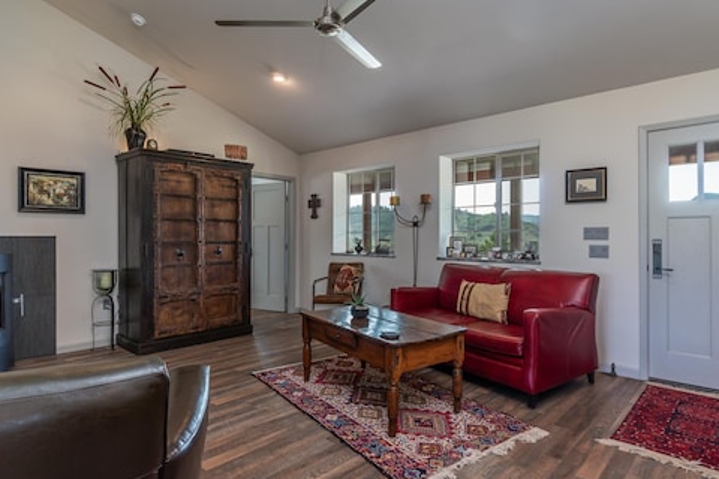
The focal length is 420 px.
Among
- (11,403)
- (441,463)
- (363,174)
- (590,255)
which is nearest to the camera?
(11,403)

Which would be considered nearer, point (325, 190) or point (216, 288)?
point (216, 288)

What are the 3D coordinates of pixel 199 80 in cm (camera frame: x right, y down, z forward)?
(-182, -184, 500)

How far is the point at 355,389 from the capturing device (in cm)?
322

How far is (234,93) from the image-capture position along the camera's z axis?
5.10 m

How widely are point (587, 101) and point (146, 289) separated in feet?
14.9

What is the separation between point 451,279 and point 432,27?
227 cm

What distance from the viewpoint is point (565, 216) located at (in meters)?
3.78

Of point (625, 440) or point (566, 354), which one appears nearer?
point (625, 440)

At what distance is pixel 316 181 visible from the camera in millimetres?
6273

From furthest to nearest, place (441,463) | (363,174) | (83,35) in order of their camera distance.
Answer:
(363,174) → (83,35) → (441,463)

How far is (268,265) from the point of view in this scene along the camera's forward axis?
264 inches

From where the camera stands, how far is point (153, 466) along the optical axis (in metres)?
0.95

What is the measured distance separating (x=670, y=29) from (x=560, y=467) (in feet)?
9.43

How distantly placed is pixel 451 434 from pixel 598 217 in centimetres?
233

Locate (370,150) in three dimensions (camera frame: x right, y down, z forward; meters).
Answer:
(0.17, -1.17, 5.57)

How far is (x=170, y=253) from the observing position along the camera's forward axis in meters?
4.56

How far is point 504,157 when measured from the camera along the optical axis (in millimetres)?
4409

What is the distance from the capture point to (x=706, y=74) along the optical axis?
3025mm

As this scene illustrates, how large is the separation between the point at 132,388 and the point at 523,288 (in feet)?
10.7

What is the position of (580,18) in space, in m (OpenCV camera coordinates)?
(1.54, -1.54, 2.84)

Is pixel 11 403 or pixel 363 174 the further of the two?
pixel 363 174

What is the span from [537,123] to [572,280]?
1.58 metres
